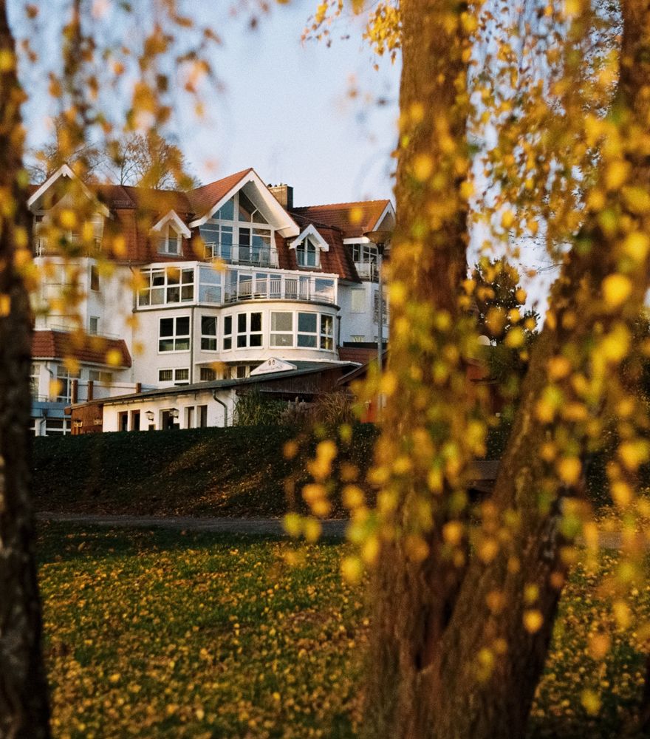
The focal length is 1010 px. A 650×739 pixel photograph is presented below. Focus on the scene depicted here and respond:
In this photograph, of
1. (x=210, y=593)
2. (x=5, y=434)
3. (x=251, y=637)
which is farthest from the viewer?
(x=210, y=593)

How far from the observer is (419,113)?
14.0 feet

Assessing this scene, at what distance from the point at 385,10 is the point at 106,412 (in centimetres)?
3635

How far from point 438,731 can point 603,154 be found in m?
2.45

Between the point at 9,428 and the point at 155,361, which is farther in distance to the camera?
the point at 155,361

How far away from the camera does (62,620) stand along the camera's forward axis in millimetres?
8492

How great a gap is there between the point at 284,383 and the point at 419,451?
31.4 m

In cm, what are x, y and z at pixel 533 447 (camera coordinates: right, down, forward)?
(81, 30, 393)

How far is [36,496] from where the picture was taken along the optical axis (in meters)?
21.4

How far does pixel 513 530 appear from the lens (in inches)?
156

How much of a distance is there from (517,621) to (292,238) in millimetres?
47499

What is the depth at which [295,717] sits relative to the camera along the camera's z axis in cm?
560

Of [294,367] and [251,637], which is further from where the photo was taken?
[294,367]

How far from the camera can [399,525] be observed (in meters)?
4.34

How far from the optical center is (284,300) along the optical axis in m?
46.3

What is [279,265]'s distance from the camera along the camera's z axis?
49.9 m

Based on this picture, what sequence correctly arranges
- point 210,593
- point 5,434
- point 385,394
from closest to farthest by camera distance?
1. point 5,434
2. point 385,394
3. point 210,593

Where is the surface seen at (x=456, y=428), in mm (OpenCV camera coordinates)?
(462, 208, 3541)

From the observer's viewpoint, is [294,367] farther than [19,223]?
Yes

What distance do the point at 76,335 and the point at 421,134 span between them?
1.96 m

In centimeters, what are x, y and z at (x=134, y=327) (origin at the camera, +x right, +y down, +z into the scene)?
(-71, -16, 379)

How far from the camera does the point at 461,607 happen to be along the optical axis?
4.21 meters

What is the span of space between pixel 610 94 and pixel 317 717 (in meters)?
4.44
